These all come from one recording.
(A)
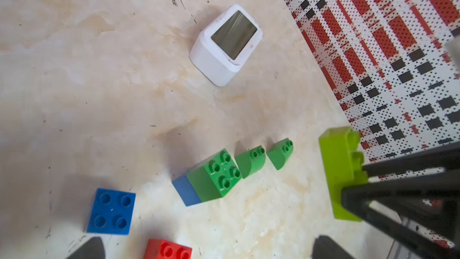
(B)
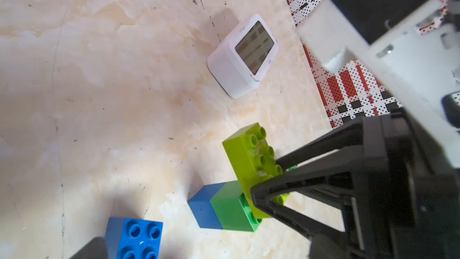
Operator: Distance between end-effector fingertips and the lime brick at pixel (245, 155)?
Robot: ~3.0 in.
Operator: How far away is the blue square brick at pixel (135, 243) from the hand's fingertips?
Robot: ~3.3 in.
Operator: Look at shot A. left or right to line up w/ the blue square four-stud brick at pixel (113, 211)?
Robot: Left.
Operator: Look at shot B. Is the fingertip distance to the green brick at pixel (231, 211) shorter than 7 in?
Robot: Yes.
